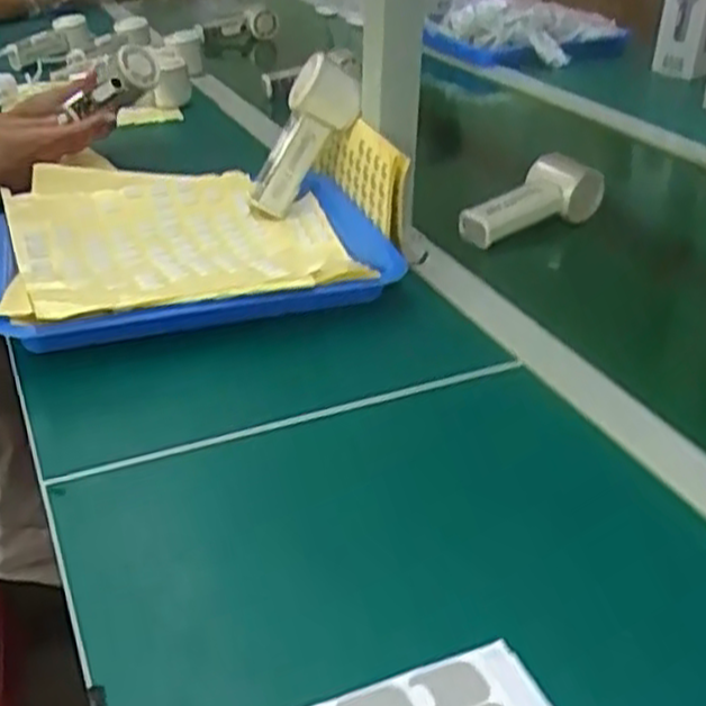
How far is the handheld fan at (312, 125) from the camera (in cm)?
86.3
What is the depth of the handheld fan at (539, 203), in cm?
85.0
